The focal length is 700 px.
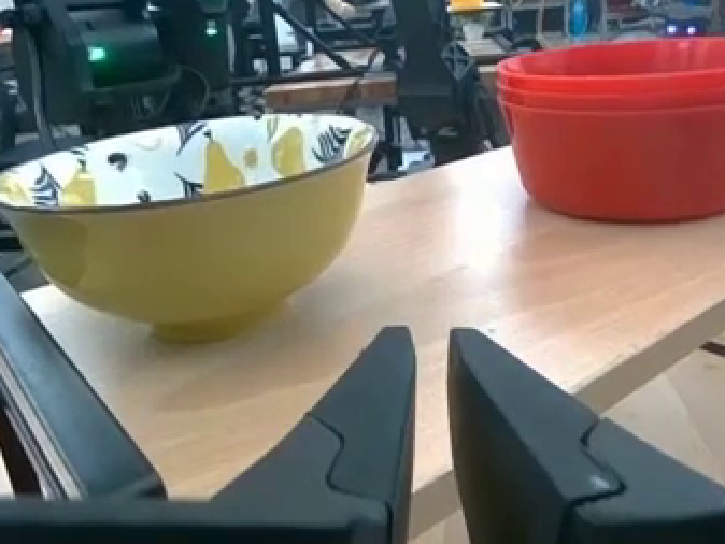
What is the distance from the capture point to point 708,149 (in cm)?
25.4

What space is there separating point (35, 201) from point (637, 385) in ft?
0.614

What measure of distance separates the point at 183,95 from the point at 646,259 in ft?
1.058

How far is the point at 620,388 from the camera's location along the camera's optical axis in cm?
18.1

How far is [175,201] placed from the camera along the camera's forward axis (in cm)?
16.6

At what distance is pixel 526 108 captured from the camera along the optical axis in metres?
0.282

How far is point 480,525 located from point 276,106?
1676mm

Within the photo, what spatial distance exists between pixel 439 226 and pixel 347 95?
1.434 metres

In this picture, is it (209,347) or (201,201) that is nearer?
(201,201)

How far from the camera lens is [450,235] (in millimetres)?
287

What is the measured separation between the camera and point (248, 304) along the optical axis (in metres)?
0.196

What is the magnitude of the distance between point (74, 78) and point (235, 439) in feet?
1.037

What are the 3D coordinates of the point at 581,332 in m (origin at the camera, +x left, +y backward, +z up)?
(-0.063, -0.200, -0.017)

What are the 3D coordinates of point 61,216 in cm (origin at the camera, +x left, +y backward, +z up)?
(7.4, -17.1, 1.4)

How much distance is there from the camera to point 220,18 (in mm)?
455

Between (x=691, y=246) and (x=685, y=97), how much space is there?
5.2cm

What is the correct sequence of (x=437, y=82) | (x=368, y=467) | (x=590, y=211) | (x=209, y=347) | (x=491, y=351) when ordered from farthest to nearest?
(x=437, y=82), (x=590, y=211), (x=209, y=347), (x=491, y=351), (x=368, y=467)

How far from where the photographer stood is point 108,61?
1.351ft

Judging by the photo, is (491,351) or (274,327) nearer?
(491,351)

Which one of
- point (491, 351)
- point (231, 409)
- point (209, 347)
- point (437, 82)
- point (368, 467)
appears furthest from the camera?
point (437, 82)

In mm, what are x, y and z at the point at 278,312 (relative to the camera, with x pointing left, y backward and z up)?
(28, -234, -14)

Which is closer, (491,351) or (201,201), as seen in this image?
(491,351)

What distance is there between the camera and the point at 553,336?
0.654 feet
